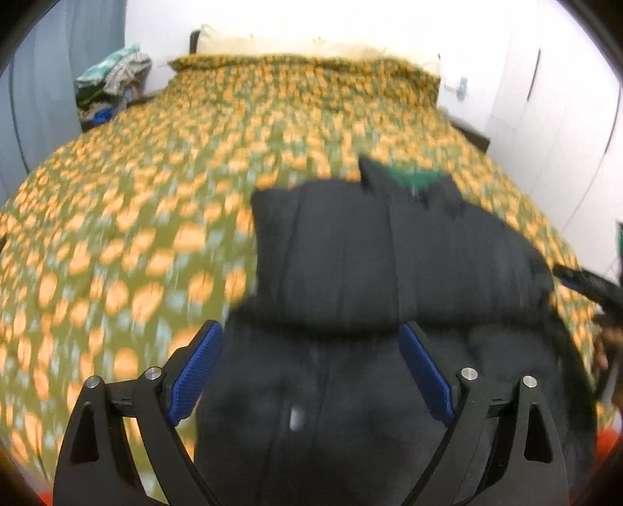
What's the distance to the black padded jacket at (350, 388) from the camera position (cm)?
About 17.3 centimetres.
From the viewpoint of this shot, is point (239, 243) under 40 centimetres away?
yes
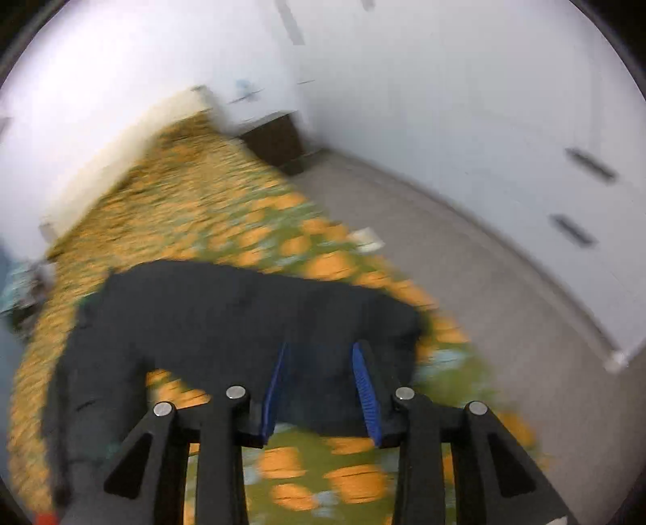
What's the distance to the jacket at (226, 318) from the camera position (cm)?
About 26.4 centimetres.
From the viewpoint of this shot, is the bedspread at (226, 210) under 100 centimetres away?
yes
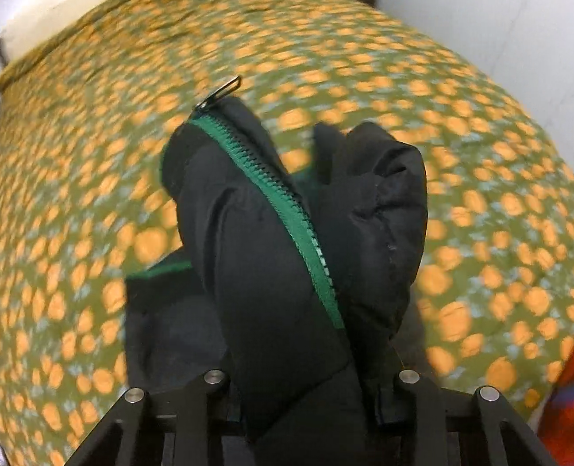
What's the distance to point (164, 117) from the camera position (cm)?
About 46.5 centimetres.
From the viewpoint of this shot, is point (86, 301) under 10 centimetres away?
no
